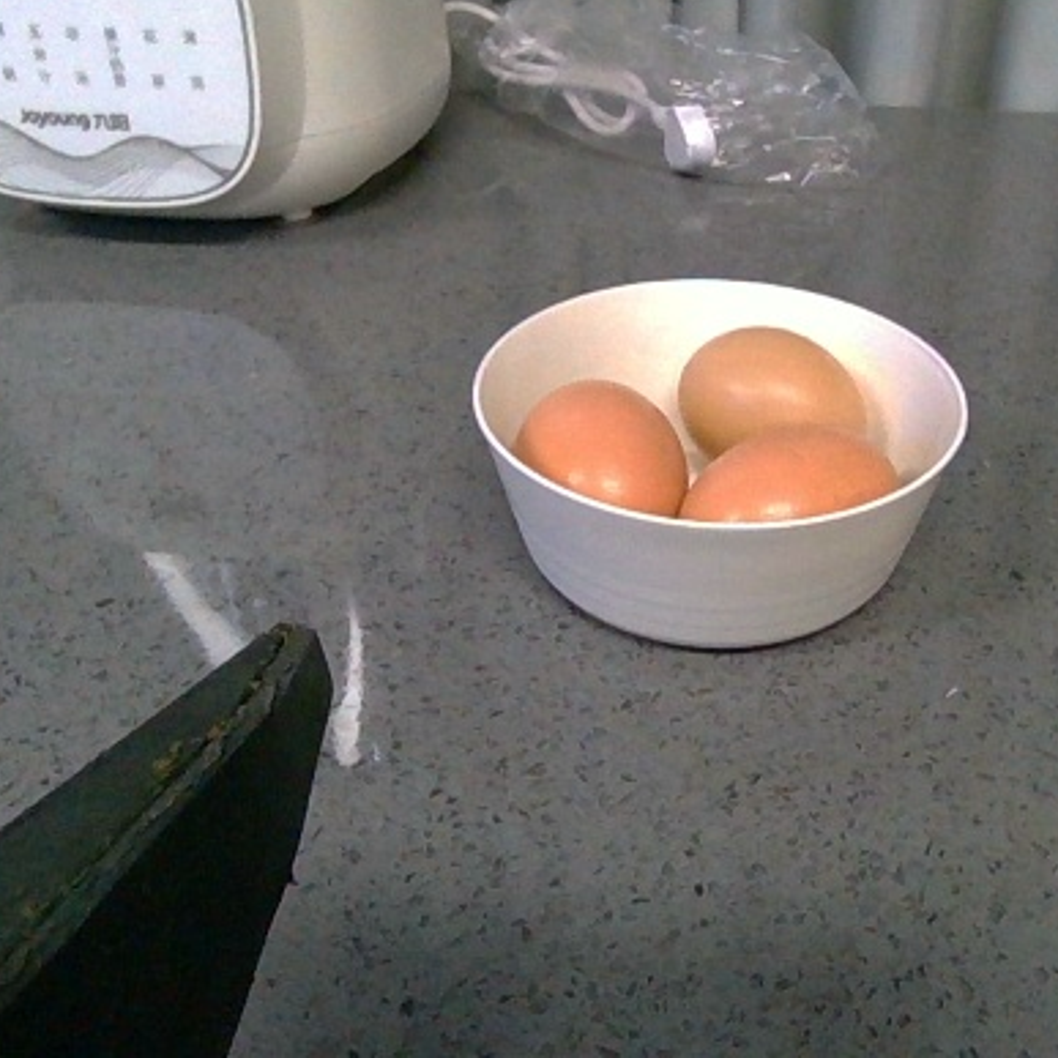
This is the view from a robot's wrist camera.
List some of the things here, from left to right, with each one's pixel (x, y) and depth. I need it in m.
1. brown egg: [602, 441]; 0.255 m
2. white power cord: [608, 99]; 0.579 m
3. white bowl: [695, 586]; 0.232 m
4. brown egg: [742, 384]; 0.287 m
5. brown egg: [780, 474]; 0.242 m

